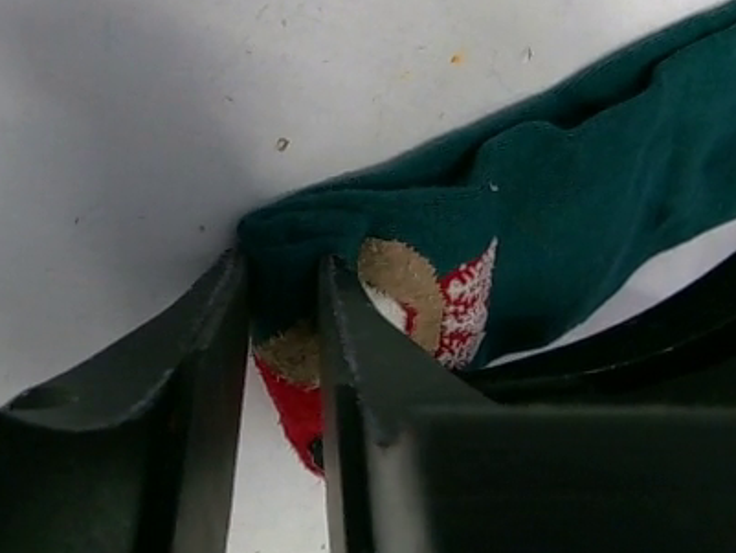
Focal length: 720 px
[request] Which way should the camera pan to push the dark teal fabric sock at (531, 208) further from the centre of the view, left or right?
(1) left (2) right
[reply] (1) left
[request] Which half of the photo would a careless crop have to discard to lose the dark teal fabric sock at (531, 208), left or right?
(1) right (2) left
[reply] (1) right
